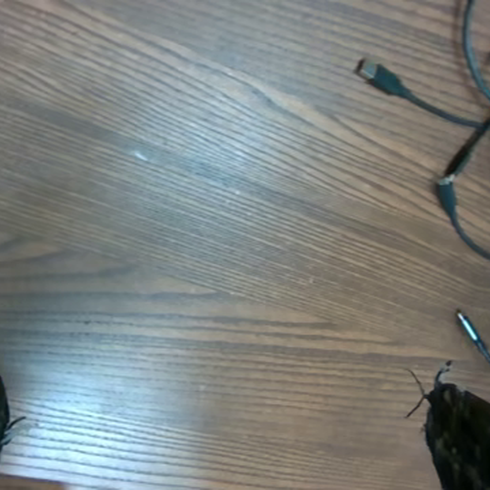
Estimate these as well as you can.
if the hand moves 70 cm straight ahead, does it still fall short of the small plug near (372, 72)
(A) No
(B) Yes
A
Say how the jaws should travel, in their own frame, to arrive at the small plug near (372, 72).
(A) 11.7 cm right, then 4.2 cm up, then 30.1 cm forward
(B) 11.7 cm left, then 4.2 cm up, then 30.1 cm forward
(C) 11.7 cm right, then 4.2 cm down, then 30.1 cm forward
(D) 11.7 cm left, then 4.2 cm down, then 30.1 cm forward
A
